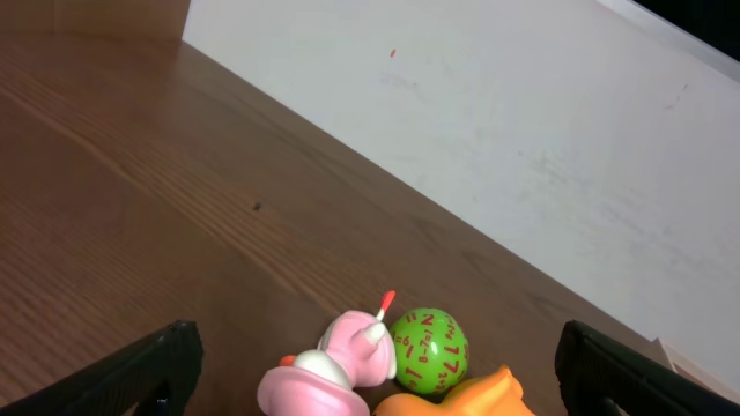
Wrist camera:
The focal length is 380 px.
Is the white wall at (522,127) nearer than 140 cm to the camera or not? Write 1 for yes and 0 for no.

1

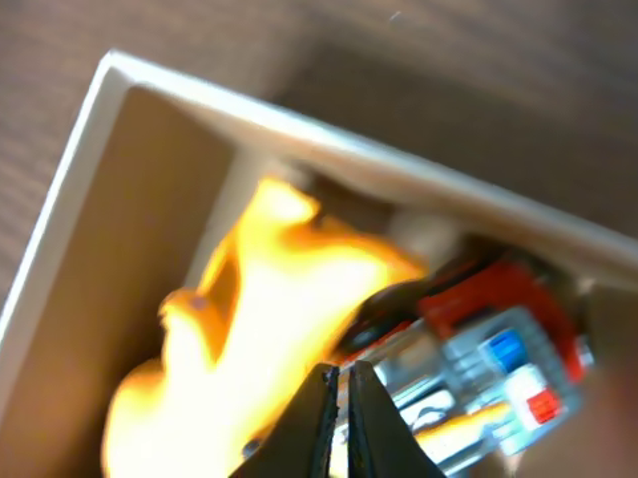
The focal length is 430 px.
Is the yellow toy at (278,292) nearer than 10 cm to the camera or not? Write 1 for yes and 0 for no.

0

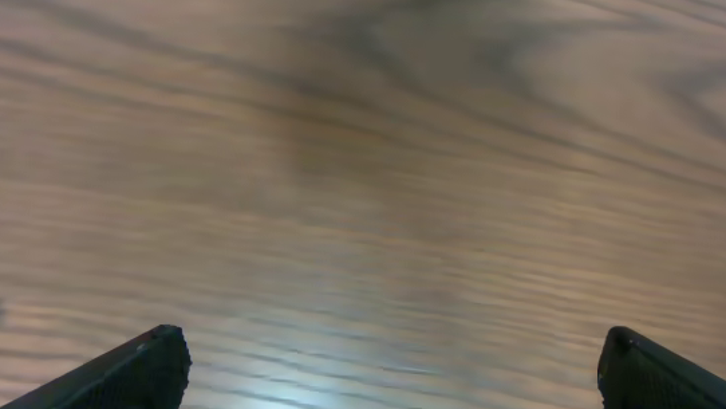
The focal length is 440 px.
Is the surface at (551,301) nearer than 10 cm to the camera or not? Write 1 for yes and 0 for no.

0

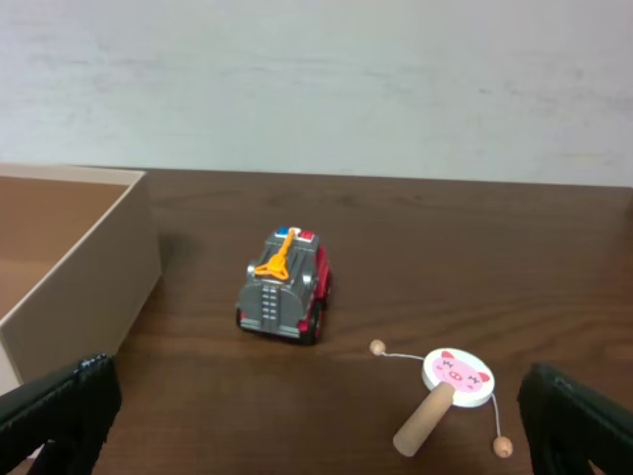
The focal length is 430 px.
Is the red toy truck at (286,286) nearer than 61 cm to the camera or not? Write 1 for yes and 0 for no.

1

